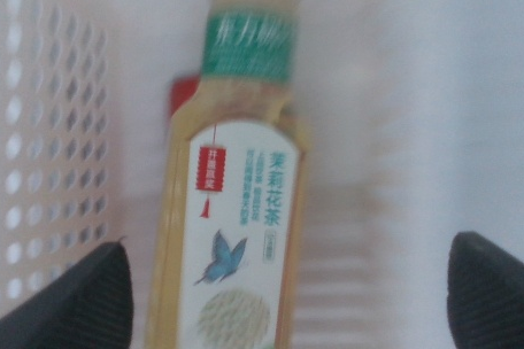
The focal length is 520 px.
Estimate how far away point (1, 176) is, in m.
0.205
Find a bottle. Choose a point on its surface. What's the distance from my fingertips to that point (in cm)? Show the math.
Where the fingertips would meet: pixel (289, 278), depth ≈ 11.9 cm
Bottle: pixel (222, 295), depth ≈ 22.0 cm
Ahead = object depth − fingertip depth = 22.0 − 11.9 = 10.1 cm
Right of the fingertips ≈ -2.5 cm
Down from the fingertips ≈ 3.3 cm
Distance = √(ahead² + right² + down²) = √(10.1² + (-2.5)² + 3.3²) = 10.9 cm
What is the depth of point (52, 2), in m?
0.241
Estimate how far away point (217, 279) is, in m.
0.220
